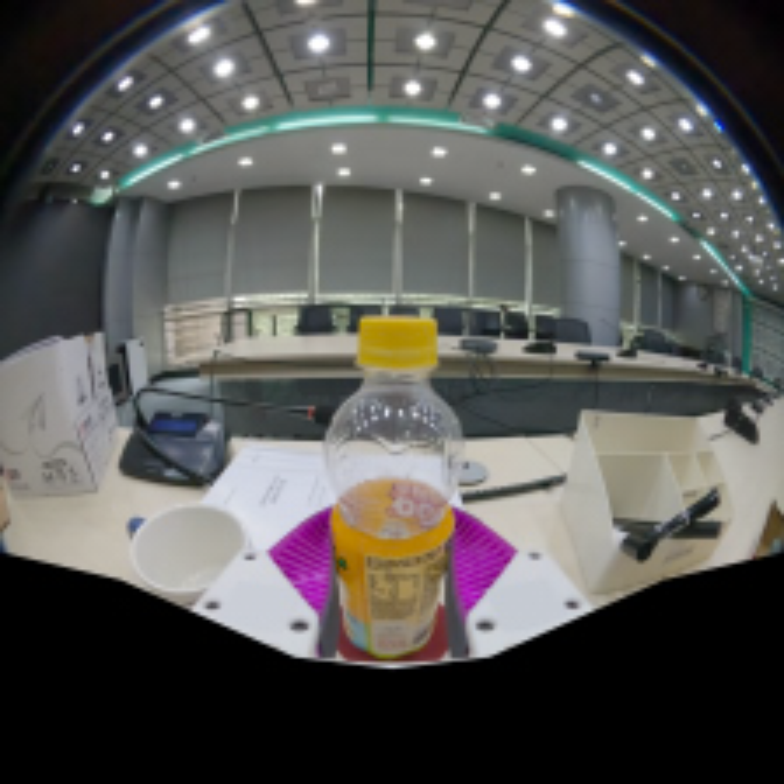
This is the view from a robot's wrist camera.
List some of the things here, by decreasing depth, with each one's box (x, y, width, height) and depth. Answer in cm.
black office chair: [536, 315, 20, 25], 567.8 cm
black office chair: [504, 312, 24, 28], 548.4 cm
black office chair: [469, 312, 31, 28], 520.6 cm
black office chair: [434, 308, 28, 28], 464.3 cm
black office chair: [294, 304, 42, 32], 428.0 cm
black office chair: [553, 318, 39, 28], 294.5 cm
white paper sheet: [203, 444, 133, 106], 32.2 cm
white bowl: [130, 504, 118, 102], 16.5 cm

